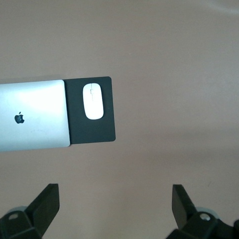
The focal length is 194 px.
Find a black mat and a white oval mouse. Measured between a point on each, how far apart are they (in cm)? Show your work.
Black mat: pixel (91, 131), depth ≈ 62.1 cm
White oval mouse: pixel (93, 101), depth ≈ 60.8 cm
Gap across the image ≈ 9.7 cm
Depth gap = 62.1 - 60.8 = 1.3 cm
Total distance = √(gap across the image² + depth gap²) = √(9.7² + 1.3²) = 9.8 cm
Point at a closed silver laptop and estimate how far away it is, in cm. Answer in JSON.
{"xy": [17, 117], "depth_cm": 59.9}
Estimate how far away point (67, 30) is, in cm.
59.6
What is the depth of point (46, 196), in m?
0.128
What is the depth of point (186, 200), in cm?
12.4
